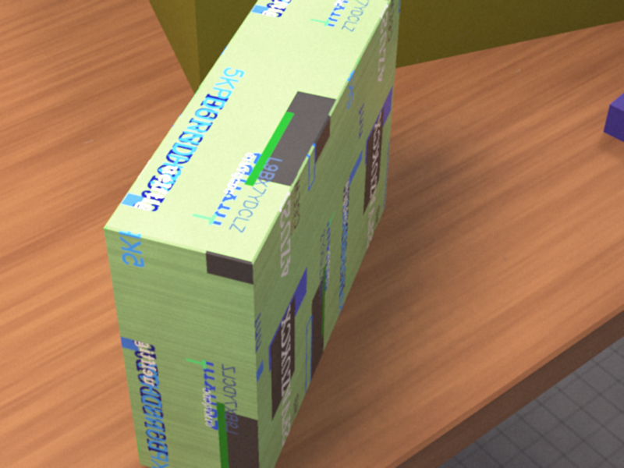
Prompt: camera to the spot at pixel x=213, y=284 distance pls
Measure in inches. Roughly is fine.
Response: 17 inches

Prompt: Is the spot at pixel x=223, y=443 nearer than 30 inches to the camera or not?
Response: Yes

Prompt: How far is the spot at pixel x=410, y=337 from where the picture was taken (inches)? Roughly is fine.
Response: 23 inches

